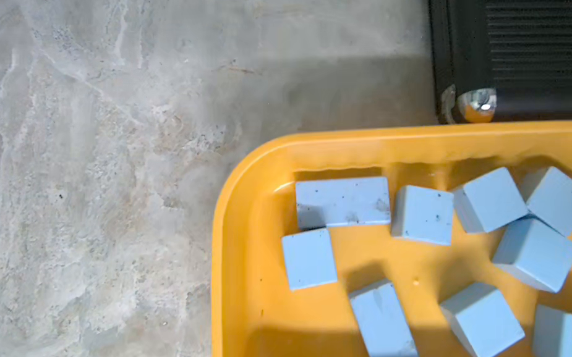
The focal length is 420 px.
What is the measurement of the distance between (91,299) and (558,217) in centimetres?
30.3

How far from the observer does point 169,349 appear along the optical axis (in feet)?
0.932

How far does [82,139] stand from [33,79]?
0.195 ft

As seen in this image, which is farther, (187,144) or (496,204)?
(187,144)

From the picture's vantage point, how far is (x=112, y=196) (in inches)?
11.65

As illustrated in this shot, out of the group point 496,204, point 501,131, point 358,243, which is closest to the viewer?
point 501,131

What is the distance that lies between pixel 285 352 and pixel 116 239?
135 millimetres

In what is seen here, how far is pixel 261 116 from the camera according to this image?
298 mm

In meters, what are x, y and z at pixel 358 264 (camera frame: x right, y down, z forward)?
(0.048, 0.053, 0.283)

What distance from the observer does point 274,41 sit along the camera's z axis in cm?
30.4

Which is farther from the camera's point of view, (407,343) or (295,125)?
(295,125)

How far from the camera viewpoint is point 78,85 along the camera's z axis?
30.5 cm

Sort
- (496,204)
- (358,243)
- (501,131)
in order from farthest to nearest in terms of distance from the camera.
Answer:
(358,243) > (496,204) > (501,131)

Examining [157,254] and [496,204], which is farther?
[157,254]

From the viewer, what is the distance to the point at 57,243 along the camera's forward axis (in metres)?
0.294

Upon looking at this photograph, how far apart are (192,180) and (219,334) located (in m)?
0.110

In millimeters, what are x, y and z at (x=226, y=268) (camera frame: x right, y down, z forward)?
(-33, 46, 234)

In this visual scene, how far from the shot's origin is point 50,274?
11.49 inches

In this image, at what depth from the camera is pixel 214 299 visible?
0.726 ft

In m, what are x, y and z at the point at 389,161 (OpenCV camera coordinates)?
(0.067, -0.011, 0.268)

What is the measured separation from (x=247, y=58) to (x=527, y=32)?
0.182 metres

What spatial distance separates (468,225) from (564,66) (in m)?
0.105

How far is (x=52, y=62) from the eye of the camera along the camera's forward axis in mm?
308
